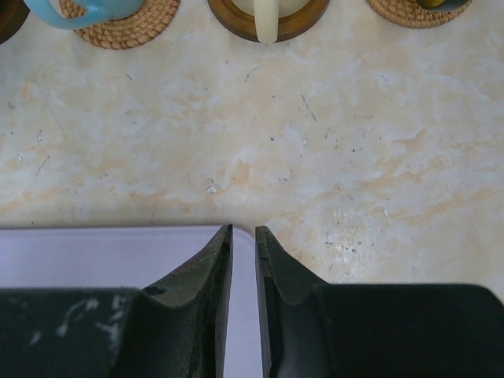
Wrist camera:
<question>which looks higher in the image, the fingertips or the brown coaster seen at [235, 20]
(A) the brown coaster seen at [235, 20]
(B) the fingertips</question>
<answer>(A)</answer>
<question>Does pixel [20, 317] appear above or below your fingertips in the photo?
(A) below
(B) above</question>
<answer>(A)</answer>
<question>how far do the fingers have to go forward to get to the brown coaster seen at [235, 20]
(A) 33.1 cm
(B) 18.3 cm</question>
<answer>(B)</answer>
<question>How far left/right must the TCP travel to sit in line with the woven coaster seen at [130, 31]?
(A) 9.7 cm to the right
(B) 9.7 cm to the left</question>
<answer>(B)</answer>
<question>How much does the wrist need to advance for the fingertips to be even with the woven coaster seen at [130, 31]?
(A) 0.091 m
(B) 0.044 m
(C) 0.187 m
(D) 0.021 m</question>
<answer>(C)</answer>
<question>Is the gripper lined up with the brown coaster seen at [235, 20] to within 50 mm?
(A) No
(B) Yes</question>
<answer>(B)</answer>
